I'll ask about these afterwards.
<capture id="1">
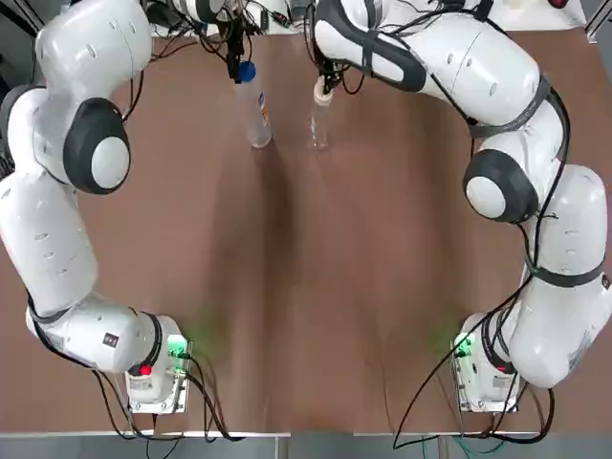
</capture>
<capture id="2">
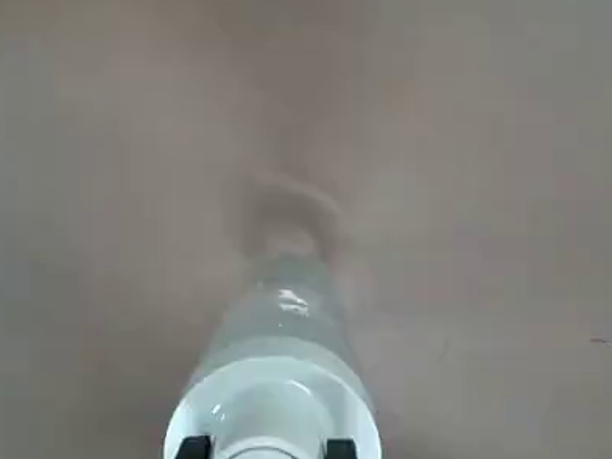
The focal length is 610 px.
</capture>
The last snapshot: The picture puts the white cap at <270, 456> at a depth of 13 cm.
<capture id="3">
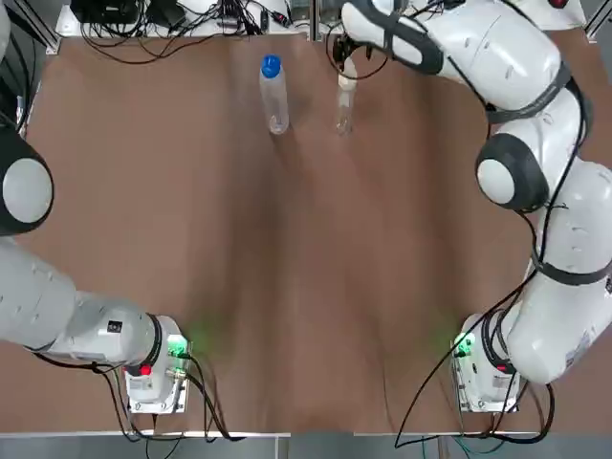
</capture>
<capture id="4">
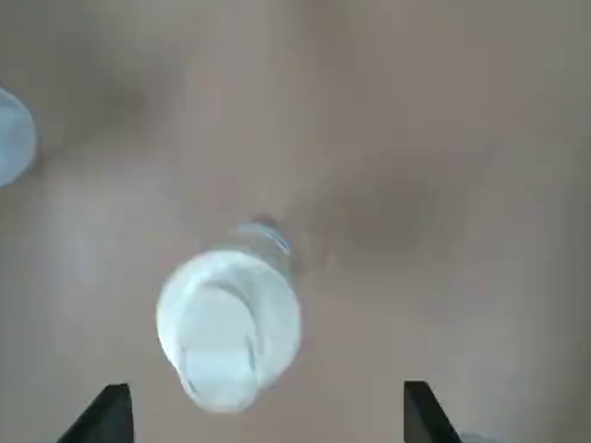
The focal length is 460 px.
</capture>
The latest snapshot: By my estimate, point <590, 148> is 41 cm from the camera.
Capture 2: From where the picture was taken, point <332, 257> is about 40 cm away.
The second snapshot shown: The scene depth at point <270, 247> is 40 cm.
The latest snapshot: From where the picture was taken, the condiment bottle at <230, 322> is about 22 cm away.
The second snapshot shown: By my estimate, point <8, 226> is 40 cm from the camera.
